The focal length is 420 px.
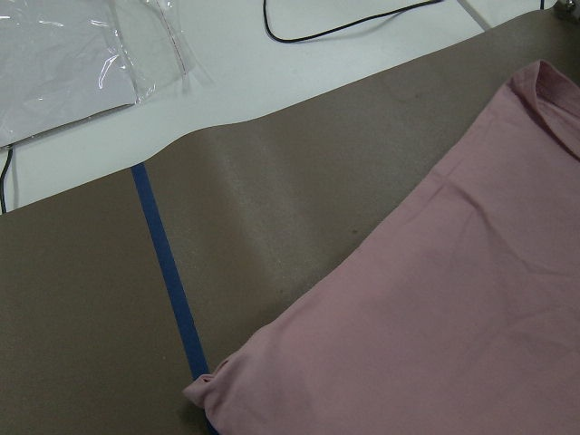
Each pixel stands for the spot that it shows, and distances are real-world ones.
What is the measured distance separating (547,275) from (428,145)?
11.3 cm

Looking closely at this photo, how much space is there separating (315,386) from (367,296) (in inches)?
2.35

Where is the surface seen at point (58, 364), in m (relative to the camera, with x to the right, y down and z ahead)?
(-0.137, 0.086, 0.248)

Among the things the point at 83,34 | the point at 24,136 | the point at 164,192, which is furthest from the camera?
the point at 83,34

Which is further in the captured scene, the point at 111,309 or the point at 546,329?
the point at 111,309

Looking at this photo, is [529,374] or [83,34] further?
[83,34]

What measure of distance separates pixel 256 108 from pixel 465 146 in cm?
23.8

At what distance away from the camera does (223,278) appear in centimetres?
26.5

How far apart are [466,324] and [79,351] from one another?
22.8cm

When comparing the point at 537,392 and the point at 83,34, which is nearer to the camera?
the point at 537,392

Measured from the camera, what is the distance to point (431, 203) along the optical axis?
27.8cm

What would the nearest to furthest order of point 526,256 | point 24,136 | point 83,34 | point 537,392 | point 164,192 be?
point 537,392, point 526,256, point 164,192, point 24,136, point 83,34

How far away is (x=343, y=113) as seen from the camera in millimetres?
316

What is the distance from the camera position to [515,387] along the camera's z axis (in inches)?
8.87

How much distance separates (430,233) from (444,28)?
0.337 meters

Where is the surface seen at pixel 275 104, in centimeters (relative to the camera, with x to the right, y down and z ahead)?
(-1.7, -12.5, 45.8)

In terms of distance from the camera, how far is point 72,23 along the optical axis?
53.3 cm

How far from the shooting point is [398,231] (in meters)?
0.271

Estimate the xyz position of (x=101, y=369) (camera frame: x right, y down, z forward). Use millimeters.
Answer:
(-110, 87, 245)

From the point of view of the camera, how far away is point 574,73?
31.8 centimetres

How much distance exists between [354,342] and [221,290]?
0.086 m

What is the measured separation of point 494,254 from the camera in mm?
260

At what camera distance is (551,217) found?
26.8cm
